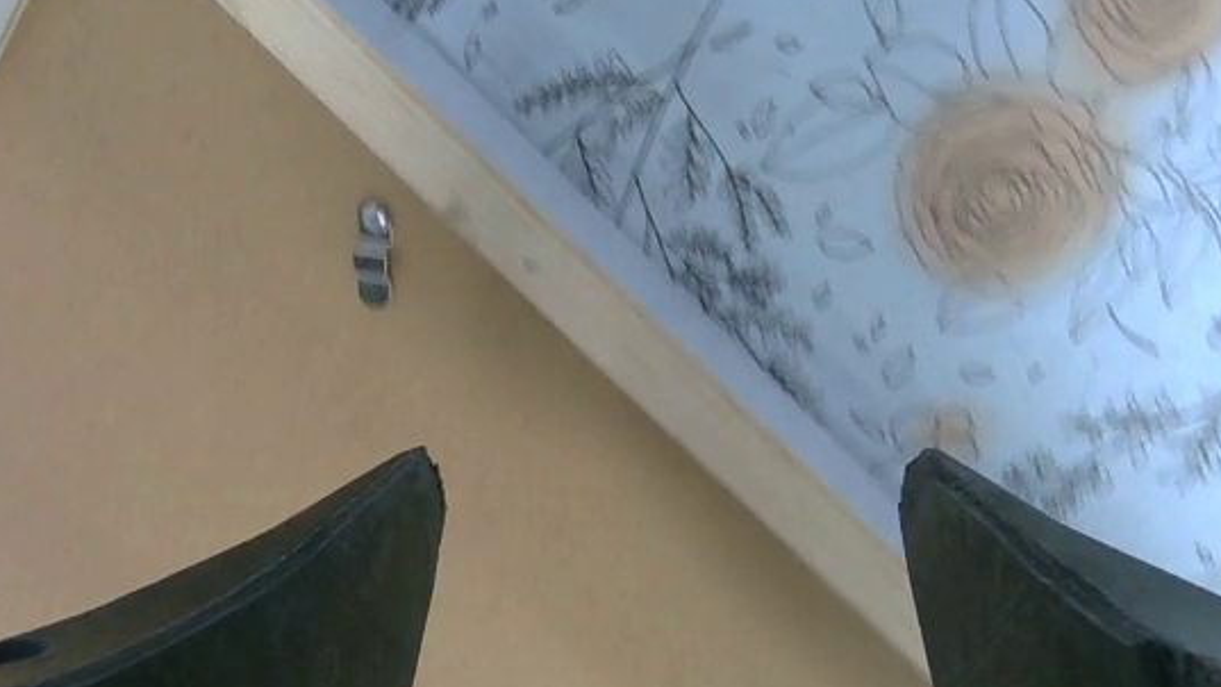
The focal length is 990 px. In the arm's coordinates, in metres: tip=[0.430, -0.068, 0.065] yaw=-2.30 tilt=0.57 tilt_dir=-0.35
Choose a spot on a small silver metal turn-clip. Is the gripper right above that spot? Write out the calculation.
Small silver metal turn-clip: pixel (371, 214)
Spot straight below the gripper: (733, 349)
Offset right in the picture ~ -0.075 m
Offset up in the picture ~ 0.025 m
Picture right, in the arm's axes = (cos(yaw), sin(yaw)) = (cos(-2.30), sin(-2.30)) = (-0.666, -0.746)
Picture up, in the arm's axes = (-sin(yaw), cos(yaw)) = (0.746, -0.666)
Move = offset right * picture right + offset up * picture up = -0.075 * (-0.666, -0.746) + 0.025 * (0.746, -0.666) = (0.069, 0.039) m
New position = tip + move = (0.430, -0.068) + (0.069, 0.039) = (0.499, -0.029) m
Distance to move = sqrt(0.069**2 + 0.039**2) = 0.079 m
Lined up (within 0.02 m)? 0.079 >= 0.02, so no
